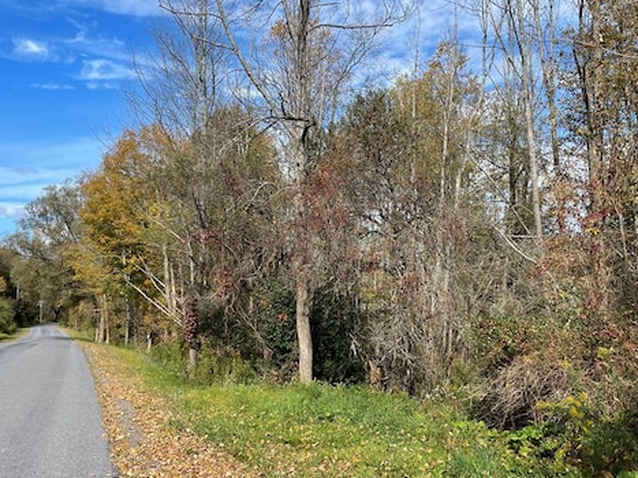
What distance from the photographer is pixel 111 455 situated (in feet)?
24.9

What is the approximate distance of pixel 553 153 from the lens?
38.6 feet

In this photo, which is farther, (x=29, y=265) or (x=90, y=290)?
(x=29, y=265)

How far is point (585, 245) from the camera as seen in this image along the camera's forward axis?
881 centimetres

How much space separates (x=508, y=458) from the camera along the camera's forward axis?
720 centimetres

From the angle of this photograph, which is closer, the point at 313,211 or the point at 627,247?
the point at 627,247

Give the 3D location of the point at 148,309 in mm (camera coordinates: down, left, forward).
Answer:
(3883, 9413, 31596)

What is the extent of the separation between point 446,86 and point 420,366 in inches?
449

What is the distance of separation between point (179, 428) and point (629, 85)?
949cm

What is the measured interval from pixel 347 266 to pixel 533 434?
5.97 meters

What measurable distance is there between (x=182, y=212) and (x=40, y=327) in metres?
65.6

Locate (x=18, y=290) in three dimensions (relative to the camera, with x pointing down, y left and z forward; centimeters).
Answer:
(639, 3745, 7174)

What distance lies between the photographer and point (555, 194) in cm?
935

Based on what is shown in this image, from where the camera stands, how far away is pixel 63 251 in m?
43.7

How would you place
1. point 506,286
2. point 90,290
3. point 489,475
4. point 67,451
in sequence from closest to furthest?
point 489,475 → point 67,451 → point 506,286 → point 90,290

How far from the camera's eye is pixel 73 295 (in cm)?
5143

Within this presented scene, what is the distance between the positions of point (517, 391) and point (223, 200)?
9829mm

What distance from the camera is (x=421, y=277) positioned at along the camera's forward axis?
40.8 ft

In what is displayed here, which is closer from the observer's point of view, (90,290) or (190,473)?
(190,473)

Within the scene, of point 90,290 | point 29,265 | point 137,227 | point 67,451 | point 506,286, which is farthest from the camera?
point 29,265

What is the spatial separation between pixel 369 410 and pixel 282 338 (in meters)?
4.93

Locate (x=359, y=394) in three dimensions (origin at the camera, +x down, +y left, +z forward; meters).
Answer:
(3.19, -0.85, 11.68)

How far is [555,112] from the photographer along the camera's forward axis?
11.7 meters
